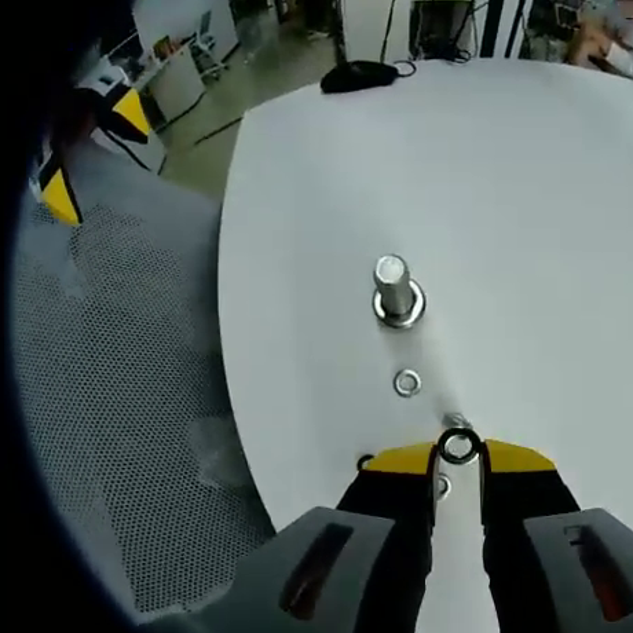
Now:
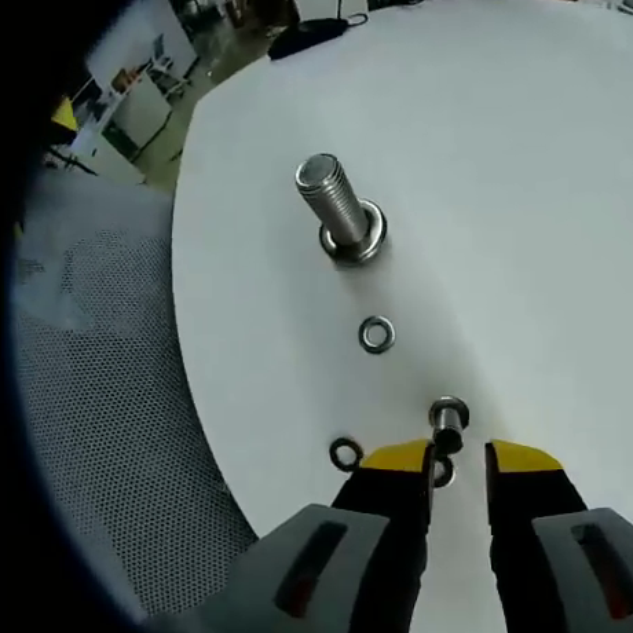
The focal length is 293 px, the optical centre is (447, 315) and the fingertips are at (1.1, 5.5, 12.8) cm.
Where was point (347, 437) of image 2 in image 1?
[371, 455]
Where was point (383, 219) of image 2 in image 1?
[423, 297]
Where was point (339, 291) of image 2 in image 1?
[379, 347]
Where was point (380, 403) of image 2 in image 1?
[402, 433]
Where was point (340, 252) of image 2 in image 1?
[386, 319]
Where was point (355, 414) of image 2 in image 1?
[379, 439]
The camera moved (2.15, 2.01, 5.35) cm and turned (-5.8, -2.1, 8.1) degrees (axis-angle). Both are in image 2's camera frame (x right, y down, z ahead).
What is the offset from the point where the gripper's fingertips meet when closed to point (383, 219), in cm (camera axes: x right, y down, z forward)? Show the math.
Same point in image 1: (423, 297)
Lens distortion: too large to triangulate
Depth by eye ≈ 14.8 cm
Right of the camera ≈ -3.5 cm
Down from the camera ≈ -5.2 cm
From the fingertips = (right, down, depth) - fingertips = (-3.5, -5.2, 14.8) - (1.1, 5.5, 12.8) = (-4.6, -10.7, 2.0) cm
Between the fingers? no
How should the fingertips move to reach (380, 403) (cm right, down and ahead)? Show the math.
Same point in image 1: (402, 433)
Lens distortion: small
Without the rotation = (402, 433) rotated by (5.8, 2.1, -8.1) degrees = (429, 404)
Disparity in x = 429 - 380 = 49 px
Pixels from centre = 429 - 447 = -18 px
Depth = (focal length * move right - pixels from centre * move ahead) / disparity = (293 * 2.15 - (-18) * 5.35) / 49 = (629.95 - (-96.3)) / 49 = 726.25 / 49 = 14.8 cm
Right of the camera ≈ -3.6 cm
Down from the camera ≈ 4.7 cm
From the fingertips = (right, down, depth) - fingertips = (-3.6, 4.7, 14.8) - (1.1, 5.5, 12.8) = (-4.7, -0.8, 2.0) cm
Between the fingers? no
